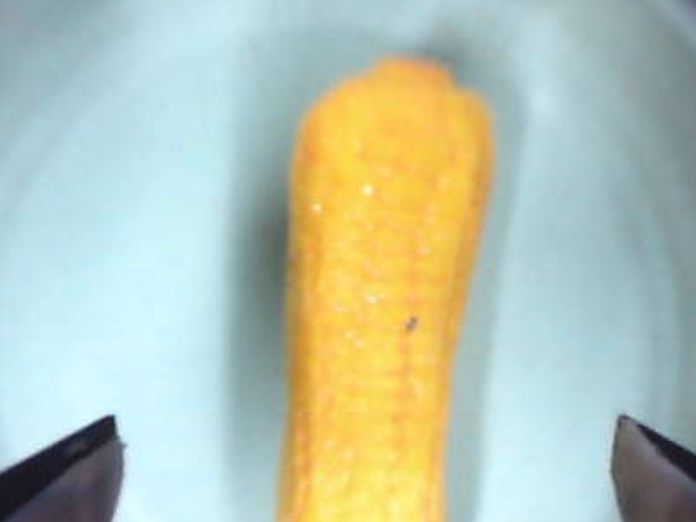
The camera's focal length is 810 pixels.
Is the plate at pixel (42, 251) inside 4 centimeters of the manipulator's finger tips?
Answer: nope
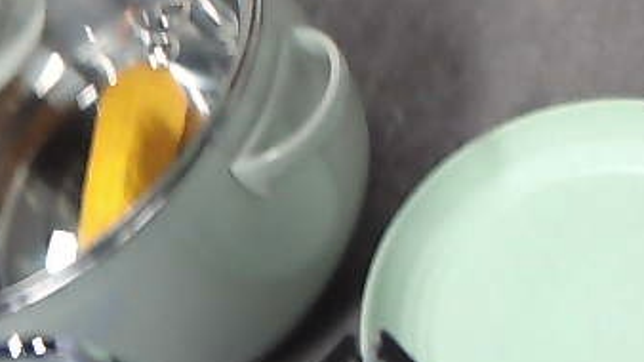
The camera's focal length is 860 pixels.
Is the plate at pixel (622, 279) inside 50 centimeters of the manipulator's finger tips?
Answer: yep
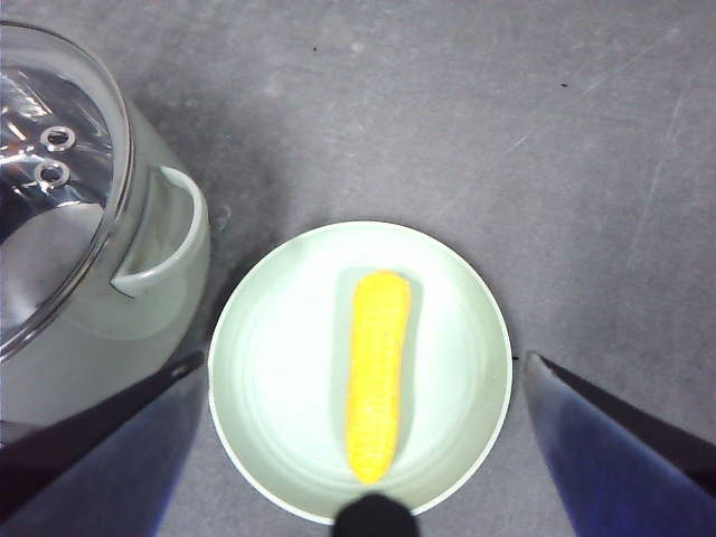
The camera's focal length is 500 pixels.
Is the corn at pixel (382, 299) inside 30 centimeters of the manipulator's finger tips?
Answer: yep
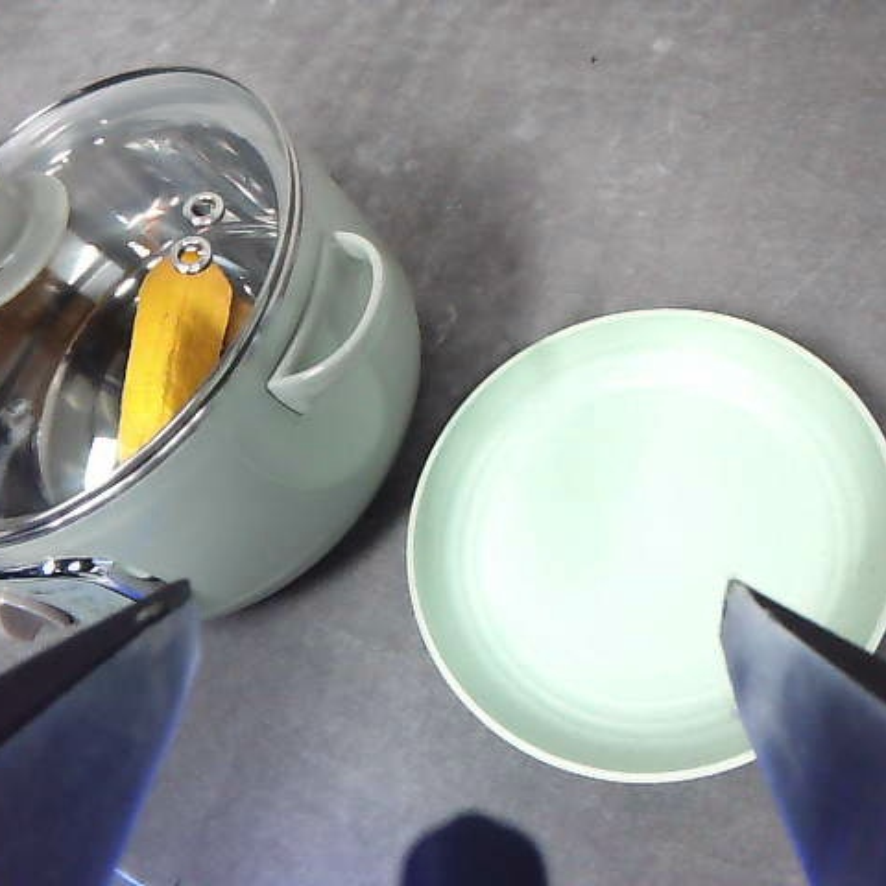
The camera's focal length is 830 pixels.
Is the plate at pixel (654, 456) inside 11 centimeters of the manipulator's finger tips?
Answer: nope
